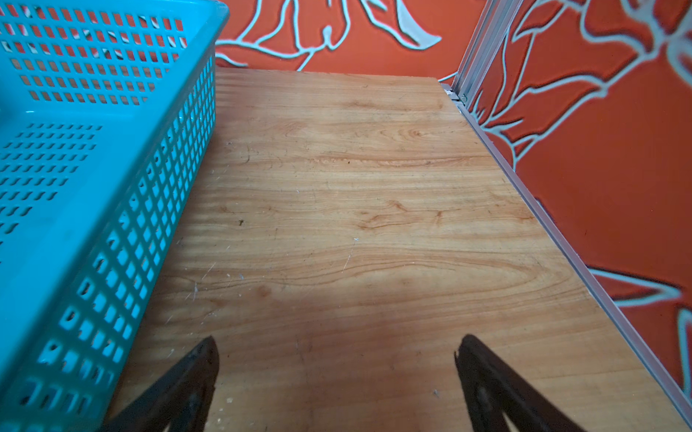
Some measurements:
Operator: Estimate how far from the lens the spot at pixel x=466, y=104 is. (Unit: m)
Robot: 0.466 m
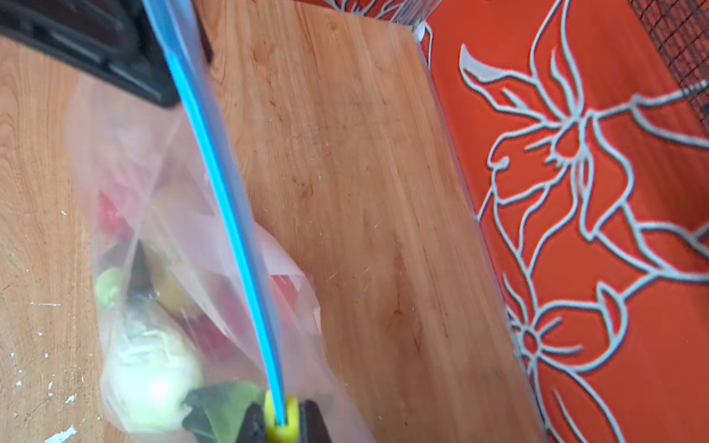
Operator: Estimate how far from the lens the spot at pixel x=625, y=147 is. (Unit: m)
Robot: 0.452 m
